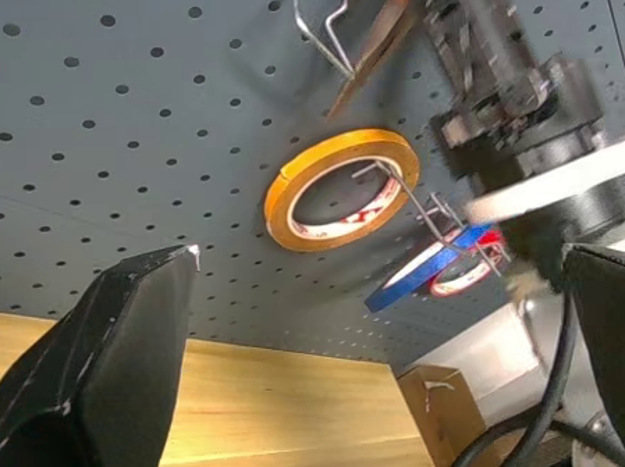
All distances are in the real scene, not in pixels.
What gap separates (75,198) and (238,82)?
10.5 centimetres

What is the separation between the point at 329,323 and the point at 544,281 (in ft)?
1.106

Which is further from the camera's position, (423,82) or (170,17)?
(423,82)

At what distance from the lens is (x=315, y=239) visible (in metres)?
0.375

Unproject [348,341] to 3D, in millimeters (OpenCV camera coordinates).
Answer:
(37, 110, 563)

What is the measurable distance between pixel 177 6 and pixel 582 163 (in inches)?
6.58

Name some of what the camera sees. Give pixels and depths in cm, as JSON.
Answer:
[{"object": "bare hook", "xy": [305, 20], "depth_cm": 24.9}]

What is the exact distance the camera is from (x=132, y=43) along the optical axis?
22.9cm

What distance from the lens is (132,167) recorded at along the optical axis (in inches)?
11.19

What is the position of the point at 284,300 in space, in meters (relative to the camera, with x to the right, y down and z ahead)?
(-0.022, 0.055, 0.448)

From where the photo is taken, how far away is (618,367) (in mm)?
86

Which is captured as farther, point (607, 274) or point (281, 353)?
point (281, 353)

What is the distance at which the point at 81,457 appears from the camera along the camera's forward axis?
0.211 ft

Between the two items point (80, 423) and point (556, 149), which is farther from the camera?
point (556, 149)

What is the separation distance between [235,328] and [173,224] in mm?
151

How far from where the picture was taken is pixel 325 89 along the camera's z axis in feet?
0.942

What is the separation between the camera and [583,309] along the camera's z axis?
0.099 m

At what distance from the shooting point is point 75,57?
0.226m
